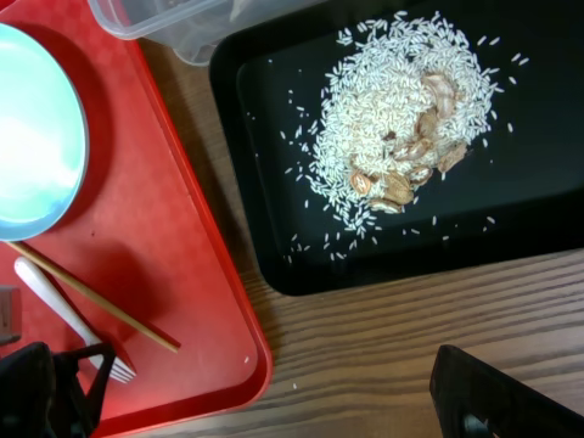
Of the two candidates, the white plastic fork @ (31, 274) and the black tray @ (546, 181), the one nearest the TCP is the black tray.
